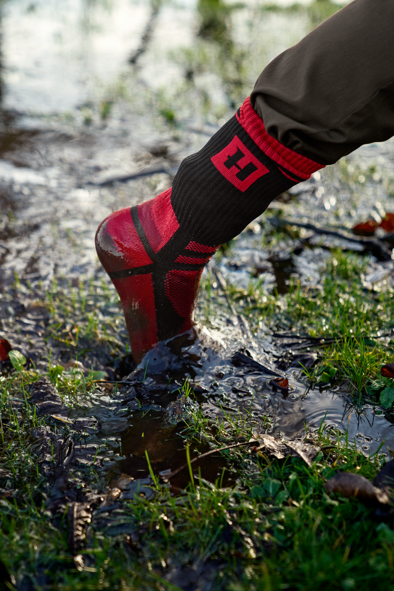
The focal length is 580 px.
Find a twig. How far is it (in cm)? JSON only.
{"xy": [209, 454], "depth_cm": 60.3}
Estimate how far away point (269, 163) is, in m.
0.62
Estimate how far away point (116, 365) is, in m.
0.78
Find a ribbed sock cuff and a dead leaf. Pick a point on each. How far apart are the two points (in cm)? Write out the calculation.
Ribbed sock cuff: at (273, 144), depth ≈ 60.7 cm
Dead leaf: at (288, 448), depth ≈ 59.6 cm
Offset in the image plane ≈ 31.8 cm
Depth offset = 60.7 - 59.6 = 1.1 cm
Total distance = √(offset in the image plane² + depth offset²) = √(31.8² + 1.1²) = 31.8 cm
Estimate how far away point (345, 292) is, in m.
0.90
